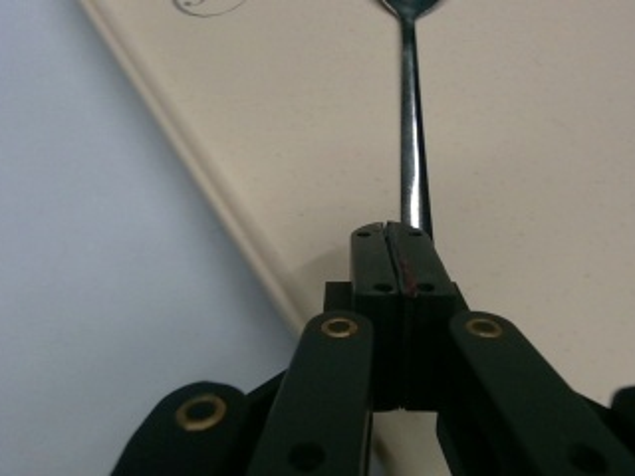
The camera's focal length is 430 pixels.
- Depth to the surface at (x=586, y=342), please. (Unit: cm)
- 11.1 cm
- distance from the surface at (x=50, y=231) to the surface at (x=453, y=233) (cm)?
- 11.5 cm
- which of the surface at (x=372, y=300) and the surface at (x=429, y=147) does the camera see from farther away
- the surface at (x=429, y=147)
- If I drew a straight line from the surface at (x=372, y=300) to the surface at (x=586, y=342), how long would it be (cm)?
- 7.4 cm
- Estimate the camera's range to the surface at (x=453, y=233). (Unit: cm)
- 12.7 cm
